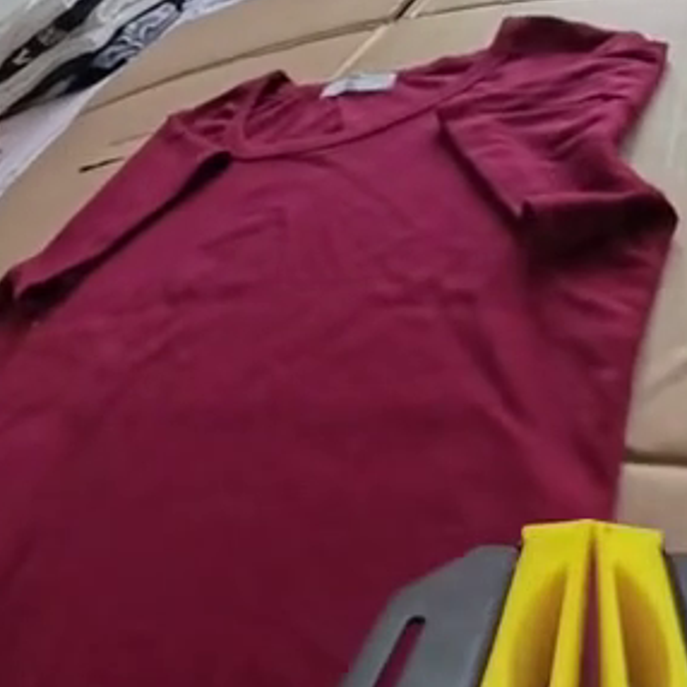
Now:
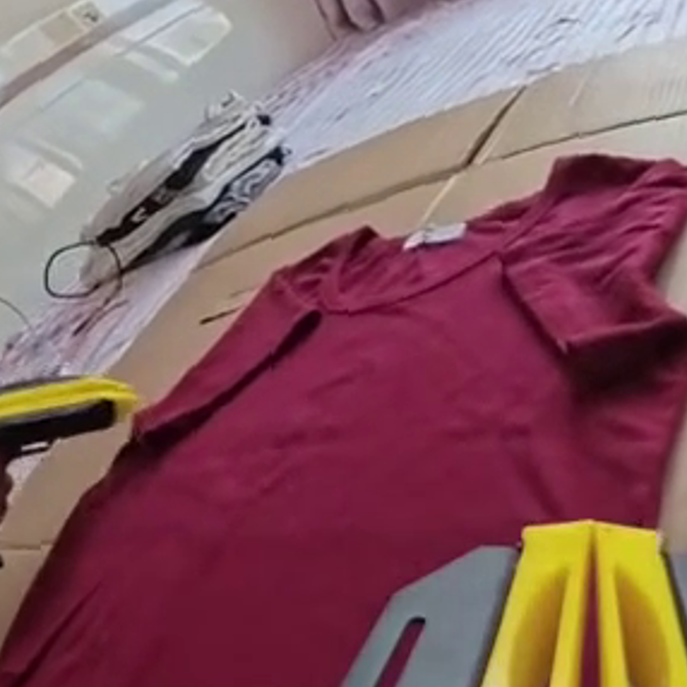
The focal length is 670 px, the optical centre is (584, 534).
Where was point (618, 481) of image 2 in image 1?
[581, 363]
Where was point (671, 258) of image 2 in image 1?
[636, 132]
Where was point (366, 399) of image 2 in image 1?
[277, 255]
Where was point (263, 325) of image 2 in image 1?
[156, 171]
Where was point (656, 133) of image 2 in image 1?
[614, 7]
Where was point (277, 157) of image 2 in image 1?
[178, 1]
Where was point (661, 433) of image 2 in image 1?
[630, 314]
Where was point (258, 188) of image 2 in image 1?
[154, 32]
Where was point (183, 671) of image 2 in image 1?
[59, 565]
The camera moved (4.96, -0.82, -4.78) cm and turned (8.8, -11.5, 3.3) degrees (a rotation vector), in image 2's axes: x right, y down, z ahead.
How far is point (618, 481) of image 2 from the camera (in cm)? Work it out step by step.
Same point in image 1: (581, 363)
Lens distortion: small
Without the rotation = (581, 363) rotated by (-8.8, 11.5, -3.3) degrees = (709, 464)
Parallax in x = 709 - 618 = 91 px
Pixels from centre = 709 - 584 = 125 px
Depth = (focal length * move right - pixels from centre * move ahead) / parallax = (670 * 4.96 - 125 * (-4.78)) / 91 = (3323.2 - (-597.5)) / 91 = 3920.7 / 91 = 43.1 cm
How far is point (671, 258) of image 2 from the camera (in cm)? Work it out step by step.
Same point in image 1: (636, 132)
Lens distortion: too large to triangulate
Estimated depth ~ 57.7 cm
